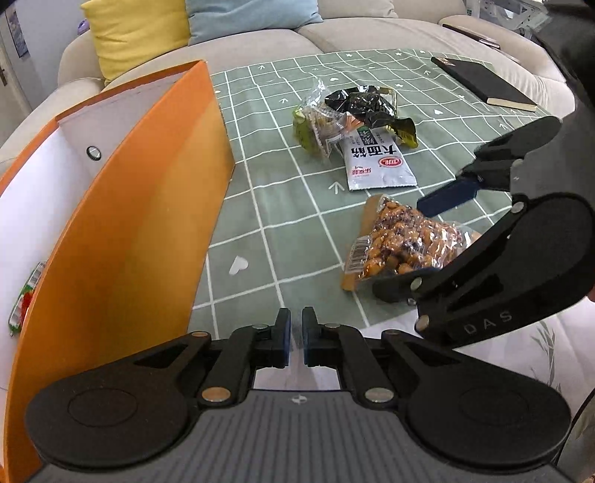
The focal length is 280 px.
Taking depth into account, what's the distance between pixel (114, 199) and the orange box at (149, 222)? 0.029 meters.
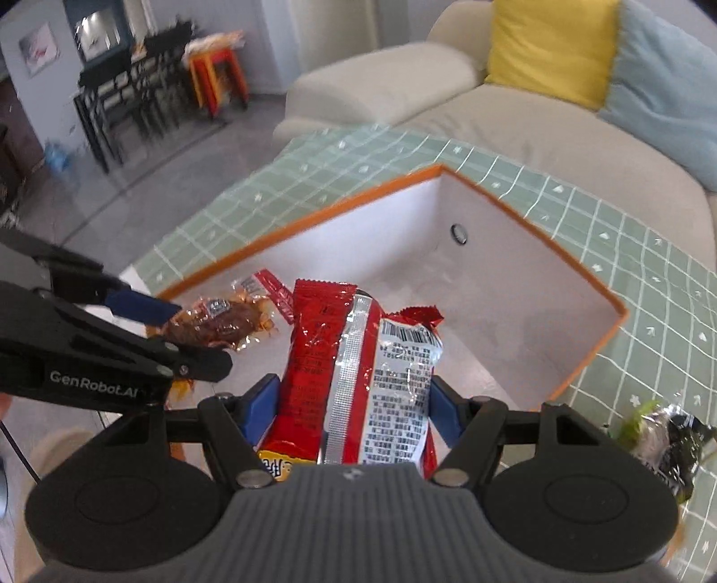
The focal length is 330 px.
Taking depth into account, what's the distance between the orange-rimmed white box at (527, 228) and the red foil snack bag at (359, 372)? 0.190 meters.
